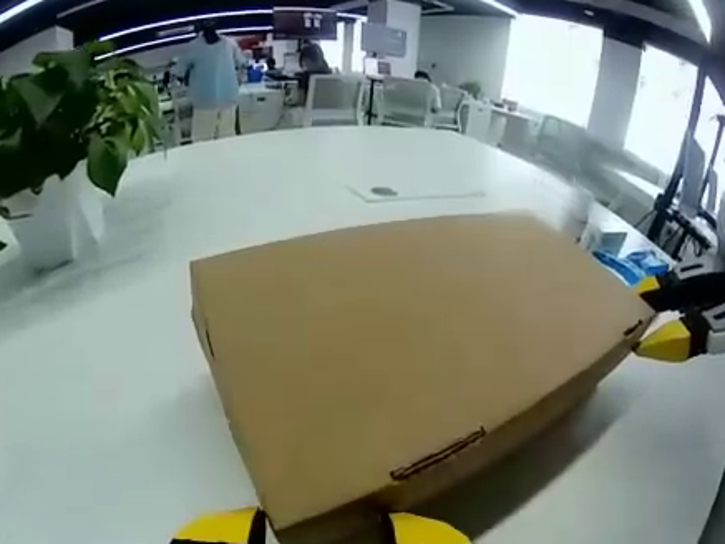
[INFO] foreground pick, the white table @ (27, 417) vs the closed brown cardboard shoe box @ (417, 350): The closed brown cardboard shoe box.
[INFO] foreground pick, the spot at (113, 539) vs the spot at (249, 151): The spot at (113, 539).
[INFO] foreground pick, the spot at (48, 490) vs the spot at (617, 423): The spot at (48, 490).
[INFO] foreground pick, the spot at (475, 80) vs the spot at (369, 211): The spot at (369, 211).
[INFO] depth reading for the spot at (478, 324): 0.16m.
